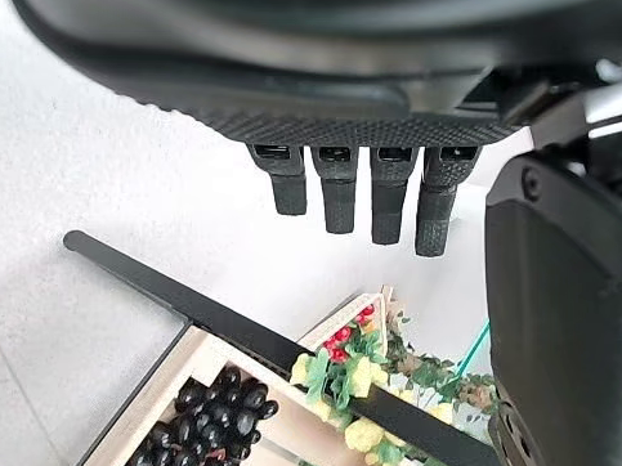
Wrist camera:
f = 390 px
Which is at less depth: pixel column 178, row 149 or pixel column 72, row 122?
pixel column 72, row 122

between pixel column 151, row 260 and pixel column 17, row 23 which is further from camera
pixel column 151, row 260

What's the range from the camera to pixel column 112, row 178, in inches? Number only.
25.9

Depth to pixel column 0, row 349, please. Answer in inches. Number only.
23.5

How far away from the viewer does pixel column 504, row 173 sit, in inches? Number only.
2.7

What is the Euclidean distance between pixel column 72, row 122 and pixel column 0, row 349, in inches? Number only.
13.3

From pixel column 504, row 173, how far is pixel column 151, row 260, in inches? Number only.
29.4

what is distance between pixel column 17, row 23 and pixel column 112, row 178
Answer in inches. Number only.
8.4

